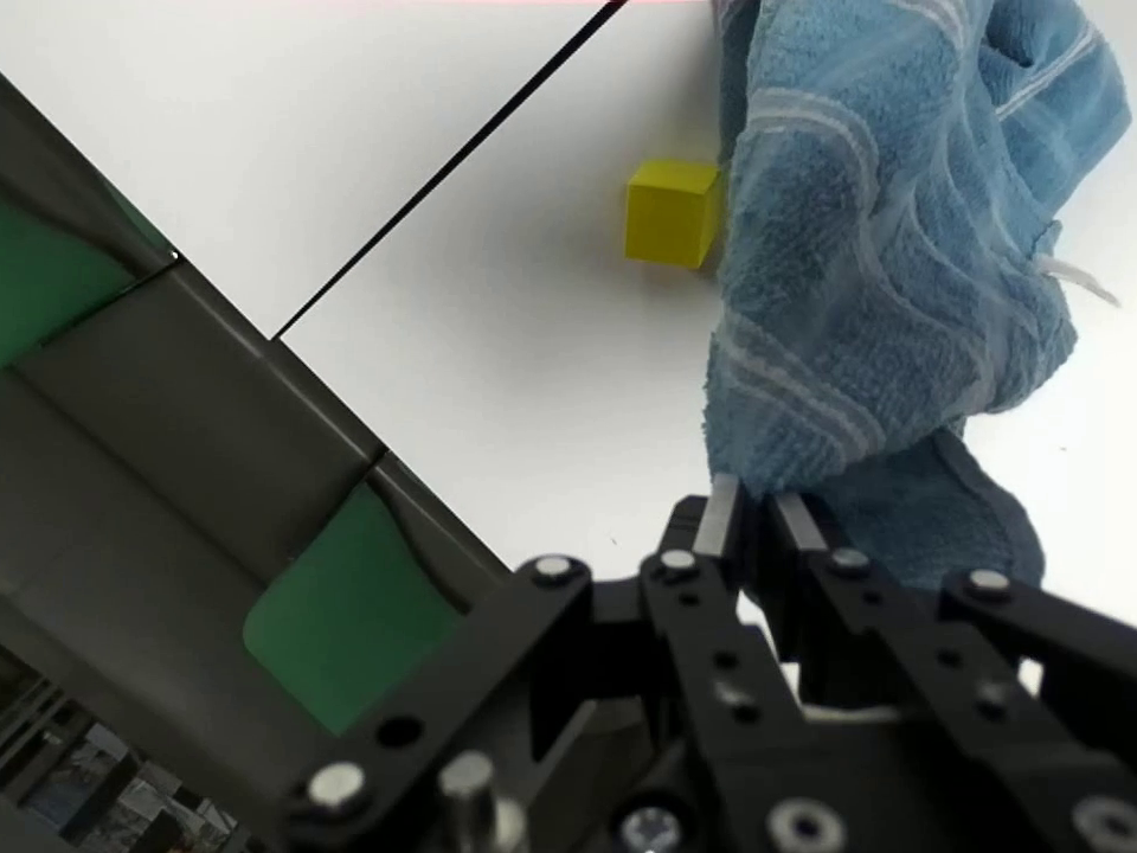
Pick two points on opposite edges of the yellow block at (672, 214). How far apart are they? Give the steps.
Actual size ≈ 6.5 cm
Opposite edges: (669, 265), (676, 160)
Apparent size = √((676 − 669)² + (265 − 160)²) = 105 px
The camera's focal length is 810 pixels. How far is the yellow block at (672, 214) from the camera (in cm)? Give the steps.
Depth = focal length × actual size / apparent size = 810 × 6.5 / 105 = 50.1 cm
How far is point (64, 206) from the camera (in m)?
1.088
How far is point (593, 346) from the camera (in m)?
0.618
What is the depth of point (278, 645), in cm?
100.5
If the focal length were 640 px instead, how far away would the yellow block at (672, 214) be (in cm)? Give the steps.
Depth = focal length × actual size / apparent size = 640 × 6.5 / 105 = 39.6 cm
